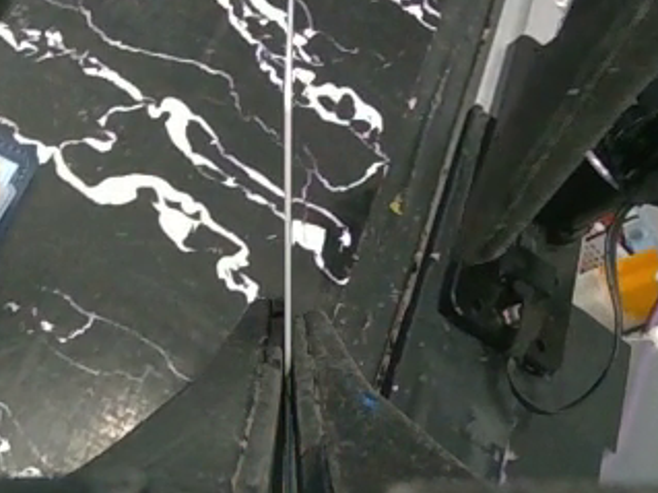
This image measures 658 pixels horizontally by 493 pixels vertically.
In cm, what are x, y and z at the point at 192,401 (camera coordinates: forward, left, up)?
(10.0, 1.5, -1.7)

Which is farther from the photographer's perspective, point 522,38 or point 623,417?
point 522,38

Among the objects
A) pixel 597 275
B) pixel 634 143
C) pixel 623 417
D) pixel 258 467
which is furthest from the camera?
pixel 597 275

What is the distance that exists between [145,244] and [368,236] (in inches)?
4.33

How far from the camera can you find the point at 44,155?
13.38 inches

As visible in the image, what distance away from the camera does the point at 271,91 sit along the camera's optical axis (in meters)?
0.41

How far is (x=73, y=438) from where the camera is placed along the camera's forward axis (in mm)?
306

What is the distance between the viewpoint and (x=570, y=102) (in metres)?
0.13

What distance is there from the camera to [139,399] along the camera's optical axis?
12.75 inches

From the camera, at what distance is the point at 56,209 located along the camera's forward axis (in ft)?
1.10

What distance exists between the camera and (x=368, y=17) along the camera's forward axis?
1.536 ft

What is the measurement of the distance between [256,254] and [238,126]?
0.199ft

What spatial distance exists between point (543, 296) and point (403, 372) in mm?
95

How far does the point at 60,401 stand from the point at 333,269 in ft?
0.44

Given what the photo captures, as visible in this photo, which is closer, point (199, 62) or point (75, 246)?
point (75, 246)

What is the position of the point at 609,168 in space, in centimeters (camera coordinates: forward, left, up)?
(40.8, -12.7, 3.6)

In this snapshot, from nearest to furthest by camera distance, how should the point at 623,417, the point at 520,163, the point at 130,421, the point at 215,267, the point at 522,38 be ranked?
the point at 520,163 → the point at 130,421 → the point at 215,267 → the point at 623,417 → the point at 522,38

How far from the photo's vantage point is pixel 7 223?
32.1cm

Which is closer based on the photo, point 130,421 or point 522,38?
point 130,421

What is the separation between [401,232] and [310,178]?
5.2 cm

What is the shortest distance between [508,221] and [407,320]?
0.27 m

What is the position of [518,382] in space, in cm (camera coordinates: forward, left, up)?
(42.5, -8.9, -6.4)

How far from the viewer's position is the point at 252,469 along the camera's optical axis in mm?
82
